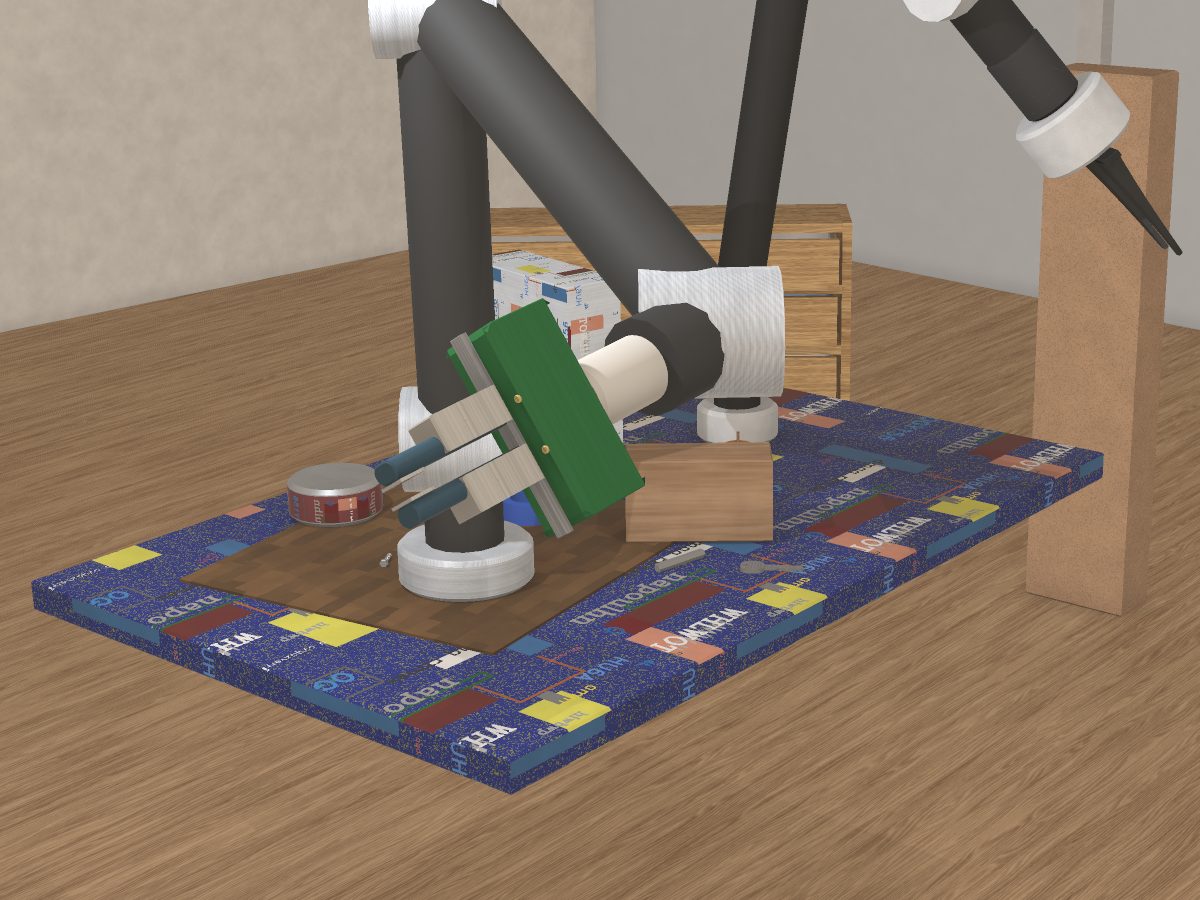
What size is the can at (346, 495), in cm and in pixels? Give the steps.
Real span ≈ 8.3 cm
Edges: (288, 495), (382, 495)
Apparent span = 382 - 288 = 94 px
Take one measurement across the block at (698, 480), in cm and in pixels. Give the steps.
Real span ≈ 8.5 cm
Edges: (698, 443), (699, 541)
Apparent span = √((699 - 698)² + (541 - 443)²) = 98 px
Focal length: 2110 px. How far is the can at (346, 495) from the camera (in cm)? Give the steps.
Distance from the camera = focal length · real span / apparent span = 2110 · 8.3 / 94 = 186.3 cm
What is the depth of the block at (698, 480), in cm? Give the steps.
Distance from the camera = focal length · real span / apparent span = 2110 · 8.5 / 98 = 183.0 cm
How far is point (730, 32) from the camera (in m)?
5.989
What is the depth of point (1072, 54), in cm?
515.2
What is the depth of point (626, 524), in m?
1.816
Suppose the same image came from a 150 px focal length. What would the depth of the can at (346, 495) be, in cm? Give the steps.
Distance from the camera = focal length · real span / apparent span = 150 · 8.3 / 94 = 13.2 cm
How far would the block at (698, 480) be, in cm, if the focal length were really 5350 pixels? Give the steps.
Distance from the camera = focal length · real span / apparent span = 5350 · 8.5 / 98 = 464.0 cm
